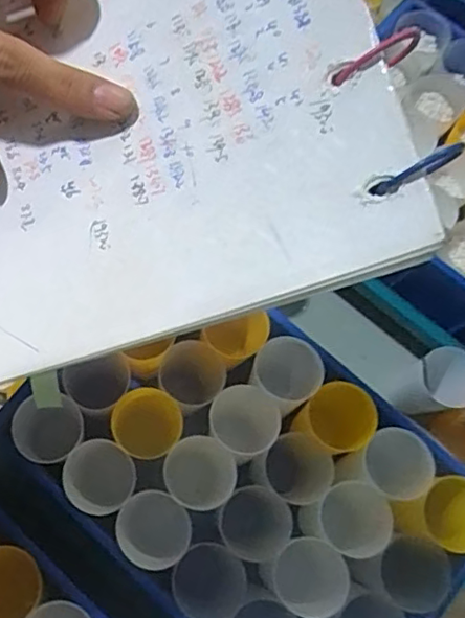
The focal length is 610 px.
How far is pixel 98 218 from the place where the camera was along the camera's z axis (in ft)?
0.709

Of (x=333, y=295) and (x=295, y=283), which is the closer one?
(x=295, y=283)

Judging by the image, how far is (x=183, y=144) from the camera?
0.207 metres

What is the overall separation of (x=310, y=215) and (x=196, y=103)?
0.056m

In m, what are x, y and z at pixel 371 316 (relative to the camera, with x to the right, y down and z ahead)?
(0.164, 0.009, 0.785)

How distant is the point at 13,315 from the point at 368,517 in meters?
0.433

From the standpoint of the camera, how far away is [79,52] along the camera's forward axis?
0.730 ft

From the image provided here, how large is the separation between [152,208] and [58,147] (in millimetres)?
46

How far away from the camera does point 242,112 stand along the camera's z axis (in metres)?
0.202

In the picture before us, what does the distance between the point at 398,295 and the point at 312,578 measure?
0.314 metres

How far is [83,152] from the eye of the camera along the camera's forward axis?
0.220 metres

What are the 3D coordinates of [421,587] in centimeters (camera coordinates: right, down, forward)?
(15.7, 23.9, 55.8)

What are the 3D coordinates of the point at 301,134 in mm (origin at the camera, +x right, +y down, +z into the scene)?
(20, -55, 197)

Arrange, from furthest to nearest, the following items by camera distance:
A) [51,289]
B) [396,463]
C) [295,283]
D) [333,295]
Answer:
1. [333,295]
2. [396,463]
3. [51,289]
4. [295,283]

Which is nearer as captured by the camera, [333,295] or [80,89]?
[80,89]

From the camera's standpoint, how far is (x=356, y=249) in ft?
0.624

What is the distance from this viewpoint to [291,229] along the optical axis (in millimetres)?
197

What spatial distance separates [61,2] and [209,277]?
112 millimetres

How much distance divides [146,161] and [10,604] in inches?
19.46

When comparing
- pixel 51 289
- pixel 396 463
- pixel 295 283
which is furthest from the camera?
pixel 396 463

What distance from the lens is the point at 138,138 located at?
21.3 centimetres

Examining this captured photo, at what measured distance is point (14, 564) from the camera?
0.553 meters
